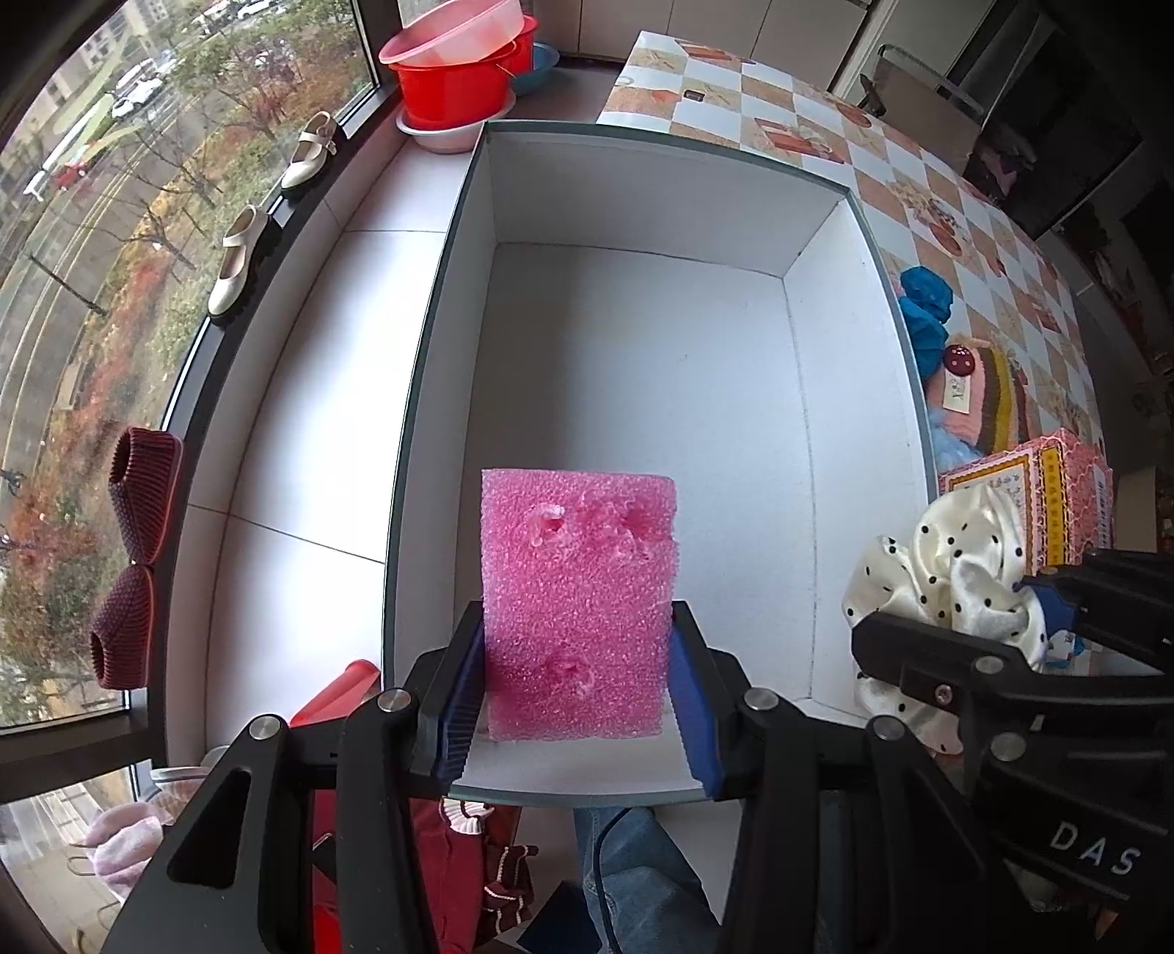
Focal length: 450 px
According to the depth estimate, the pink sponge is 100 millimeters from the camera.
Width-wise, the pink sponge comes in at 43 millimeters.
